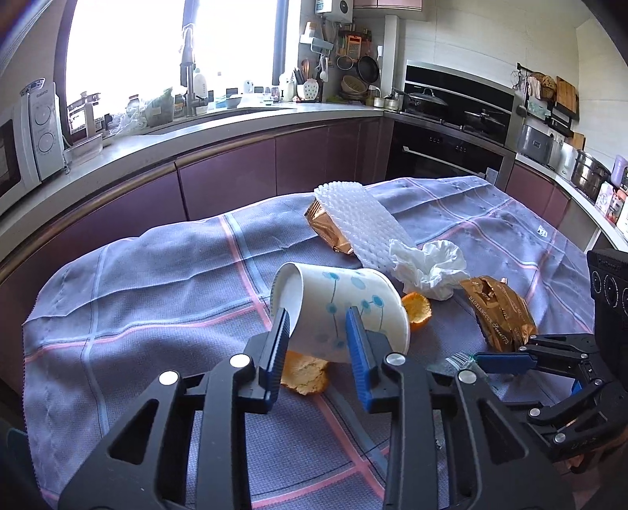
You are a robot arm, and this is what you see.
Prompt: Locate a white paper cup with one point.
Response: (x=338, y=302)

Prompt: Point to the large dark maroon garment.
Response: large dark maroon garment not visible

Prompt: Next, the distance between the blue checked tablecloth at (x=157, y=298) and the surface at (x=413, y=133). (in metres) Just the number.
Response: 1.568

